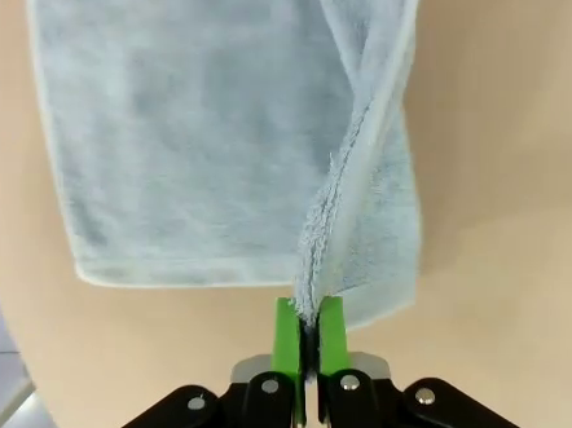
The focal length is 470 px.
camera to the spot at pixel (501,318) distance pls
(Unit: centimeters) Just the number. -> 24.3
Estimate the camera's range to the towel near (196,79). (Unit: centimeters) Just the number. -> 23.4
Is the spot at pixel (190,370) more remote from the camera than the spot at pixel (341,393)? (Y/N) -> Y
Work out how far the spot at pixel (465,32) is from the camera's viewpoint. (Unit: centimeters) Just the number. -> 19.7
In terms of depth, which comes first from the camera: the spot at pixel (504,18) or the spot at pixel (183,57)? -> spot at pixel (504,18)
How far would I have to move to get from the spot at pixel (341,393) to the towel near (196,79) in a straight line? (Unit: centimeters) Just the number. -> 18.3
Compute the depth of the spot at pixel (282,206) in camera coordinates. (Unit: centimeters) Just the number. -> 24.8
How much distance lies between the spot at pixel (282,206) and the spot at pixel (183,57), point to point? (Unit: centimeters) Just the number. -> 9.5
